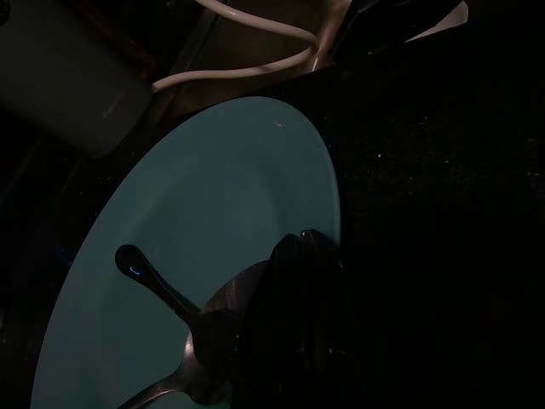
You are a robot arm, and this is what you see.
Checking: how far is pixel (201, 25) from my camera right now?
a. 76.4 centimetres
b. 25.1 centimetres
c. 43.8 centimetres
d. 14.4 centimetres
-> c
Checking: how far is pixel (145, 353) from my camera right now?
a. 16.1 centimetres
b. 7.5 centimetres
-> a
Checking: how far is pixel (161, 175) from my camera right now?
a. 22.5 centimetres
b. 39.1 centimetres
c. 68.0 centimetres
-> a
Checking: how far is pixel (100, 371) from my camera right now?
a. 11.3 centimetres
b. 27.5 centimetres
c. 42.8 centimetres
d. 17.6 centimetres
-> d
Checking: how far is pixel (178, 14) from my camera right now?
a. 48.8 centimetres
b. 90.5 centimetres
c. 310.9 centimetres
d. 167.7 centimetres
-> a
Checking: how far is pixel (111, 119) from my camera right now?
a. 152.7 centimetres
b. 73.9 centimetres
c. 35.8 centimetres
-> c
